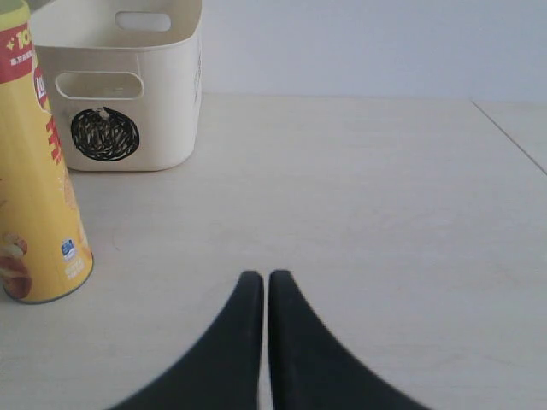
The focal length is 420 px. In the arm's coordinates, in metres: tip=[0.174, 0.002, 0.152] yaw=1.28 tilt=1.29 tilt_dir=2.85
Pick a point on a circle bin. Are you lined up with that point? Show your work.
Circle bin: pixel (120, 60)
Where the gripper would land, going straight down: below the picture
Offset right in the picture ≈ -0.134 m
Offset up in the picture ≈ 0.305 m
Picture right, in the arm's axes = (cos(yaw), sin(yaw)) = (cos(1.28), sin(1.28)) = (0.287, 0.958)
Picture up, in the arm's axes = (-sin(yaw), cos(yaw)) = (-0.958, 0.287)
Move = offset right × picture right + offset up × picture up = -0.134 × (0.287, 0.958) + 0.305 × (-0.958, 0.287) = (-0.331, -0.041) m
Goal = tip + move = (0.174, 0.002) + (-0.331, -0.041) = (-0.157, -0.039) m
Distance to move = √((-0.331)² + (-0.041)²) = 0.334 m
Lined up (within 0.02 m)? 0.334 ≥ 0.02, so no
